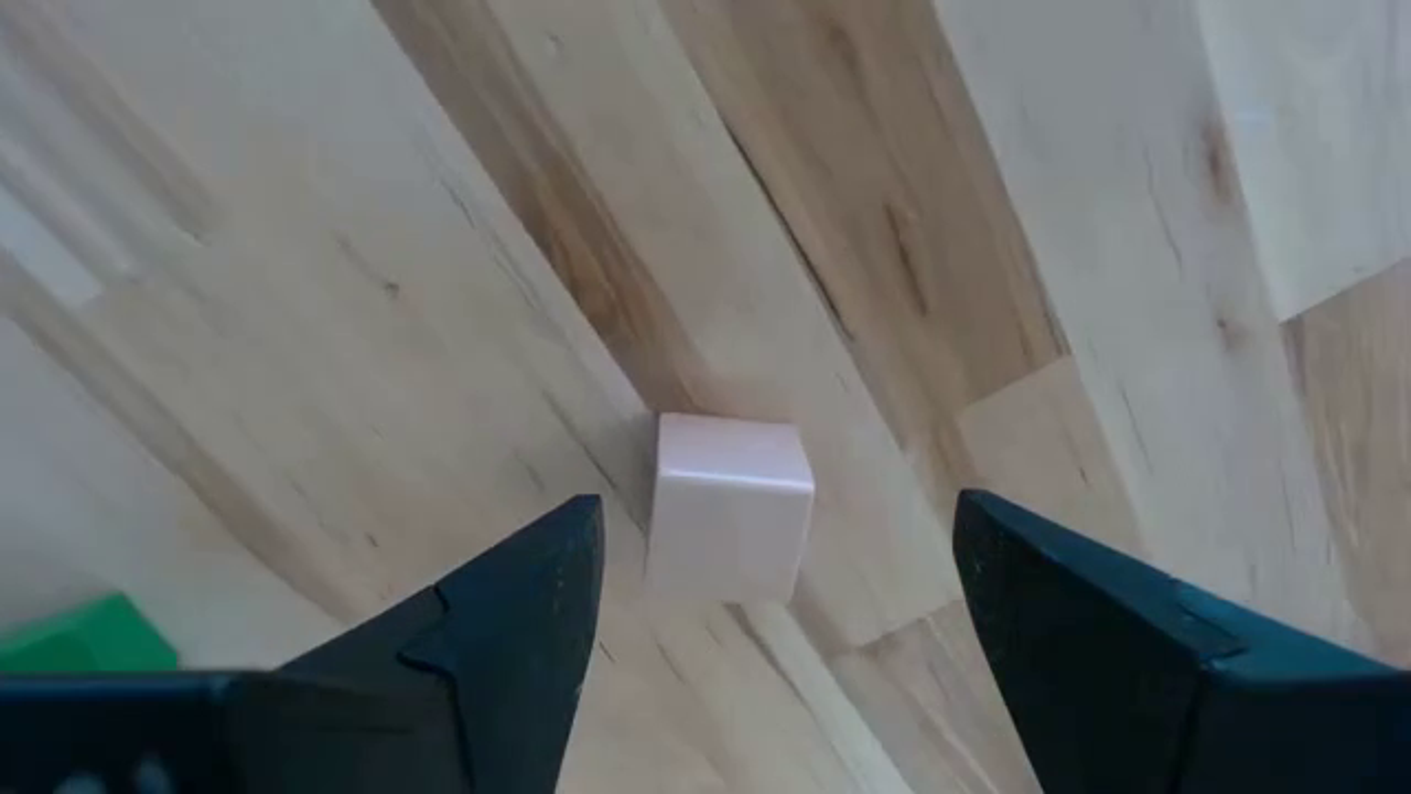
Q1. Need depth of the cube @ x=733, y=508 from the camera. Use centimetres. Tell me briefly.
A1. Estimated at 13.8 cm.

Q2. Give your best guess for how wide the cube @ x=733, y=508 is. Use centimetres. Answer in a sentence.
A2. My estimate is 3.0 cm.

